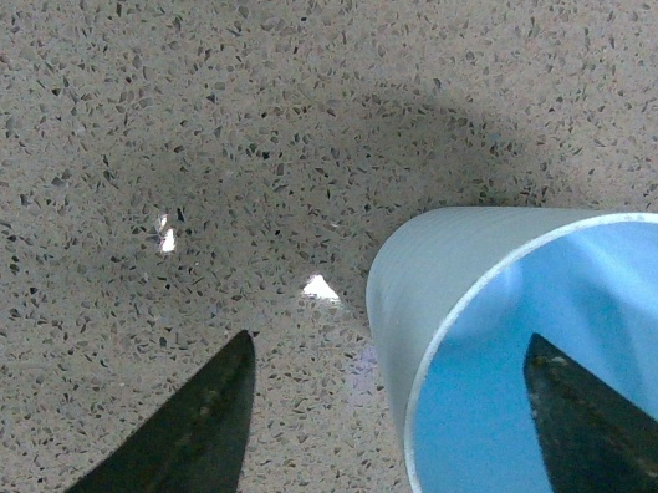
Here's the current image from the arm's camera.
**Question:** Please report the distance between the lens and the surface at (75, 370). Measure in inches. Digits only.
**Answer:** 6.2

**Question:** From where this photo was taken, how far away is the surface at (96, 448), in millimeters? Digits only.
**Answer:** 164

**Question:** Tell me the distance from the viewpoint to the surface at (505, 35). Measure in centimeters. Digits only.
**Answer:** 15.6

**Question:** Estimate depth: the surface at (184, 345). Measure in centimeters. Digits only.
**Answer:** 16.1

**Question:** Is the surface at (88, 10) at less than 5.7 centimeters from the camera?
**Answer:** no

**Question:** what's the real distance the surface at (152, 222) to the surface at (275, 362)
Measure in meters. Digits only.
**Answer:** 0.060

